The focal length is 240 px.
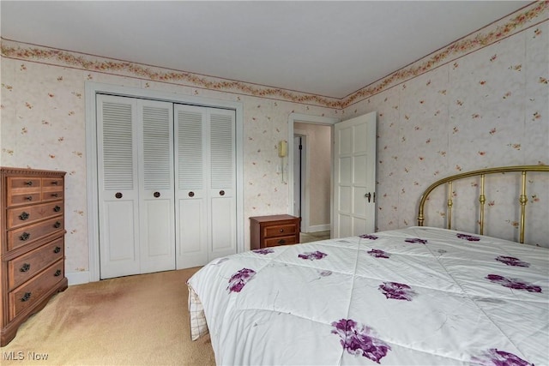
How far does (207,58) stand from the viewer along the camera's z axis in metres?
2.48

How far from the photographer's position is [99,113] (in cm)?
249

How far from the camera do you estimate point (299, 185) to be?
197 inches

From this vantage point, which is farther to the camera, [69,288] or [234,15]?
[69,288]

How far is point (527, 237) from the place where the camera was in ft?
5.70

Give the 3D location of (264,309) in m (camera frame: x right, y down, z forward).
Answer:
(-0.03, 0.45, 0.84)

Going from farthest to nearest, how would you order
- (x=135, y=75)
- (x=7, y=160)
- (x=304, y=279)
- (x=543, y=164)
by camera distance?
(x=135, y=75) → (x=7, y=160) → (x=543, y=164) → (x=304, y=279)

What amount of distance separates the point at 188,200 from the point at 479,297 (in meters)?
2.69

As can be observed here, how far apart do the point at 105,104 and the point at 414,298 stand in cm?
307

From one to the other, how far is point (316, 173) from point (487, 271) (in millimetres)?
3887

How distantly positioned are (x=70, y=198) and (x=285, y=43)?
257 cm

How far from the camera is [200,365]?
55.5 inches

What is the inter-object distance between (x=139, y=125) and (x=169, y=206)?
95 cm

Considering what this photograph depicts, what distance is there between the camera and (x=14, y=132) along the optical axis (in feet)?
7.14

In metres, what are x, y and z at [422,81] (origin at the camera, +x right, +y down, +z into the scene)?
(1.51, -1.04, 2.46)

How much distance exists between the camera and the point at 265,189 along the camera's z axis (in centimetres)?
328

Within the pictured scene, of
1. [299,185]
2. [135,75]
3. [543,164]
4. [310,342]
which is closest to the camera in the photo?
[310,342]

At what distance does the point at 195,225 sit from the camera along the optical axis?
2.93 metres

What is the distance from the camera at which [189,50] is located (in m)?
2.31

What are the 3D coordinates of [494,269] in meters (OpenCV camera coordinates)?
(1.08, 0.42, 1.18)

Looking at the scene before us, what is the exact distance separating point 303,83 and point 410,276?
2.66 metres

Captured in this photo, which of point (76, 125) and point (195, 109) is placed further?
point (195, 109)

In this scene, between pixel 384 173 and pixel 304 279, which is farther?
pixel 384 173
